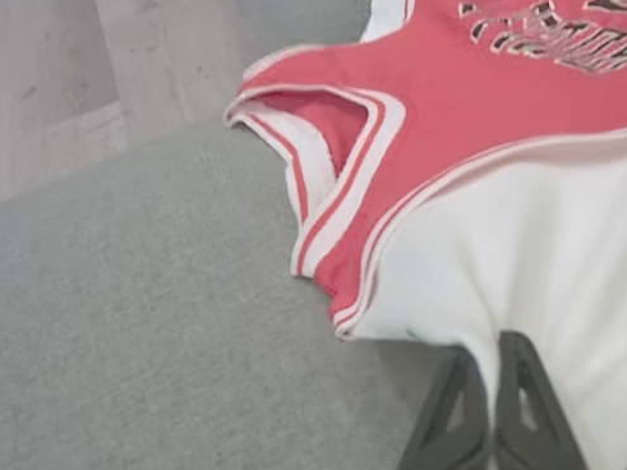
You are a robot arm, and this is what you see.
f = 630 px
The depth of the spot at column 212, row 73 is 1.19 m.
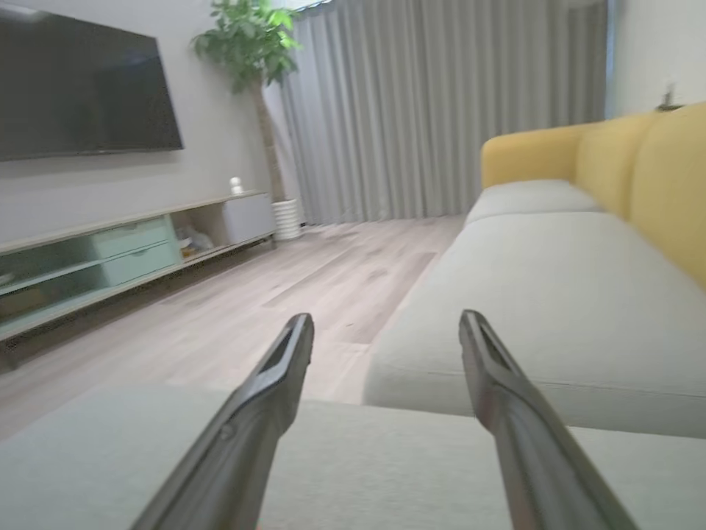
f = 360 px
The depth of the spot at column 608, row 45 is 2.73 m.
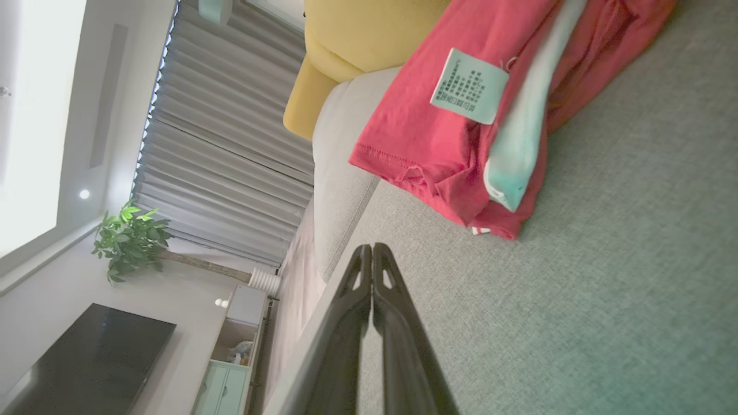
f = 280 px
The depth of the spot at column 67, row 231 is 2.97 m.
